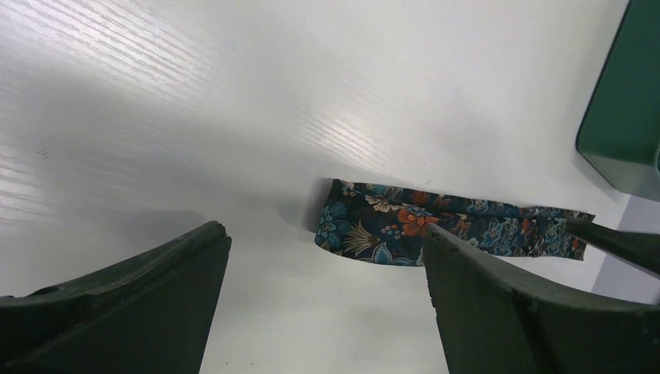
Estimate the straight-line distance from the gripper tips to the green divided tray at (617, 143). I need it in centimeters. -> 43.1 centimetres
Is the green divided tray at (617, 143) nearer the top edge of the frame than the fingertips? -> yes
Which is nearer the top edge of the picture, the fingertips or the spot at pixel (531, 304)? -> the fingertips
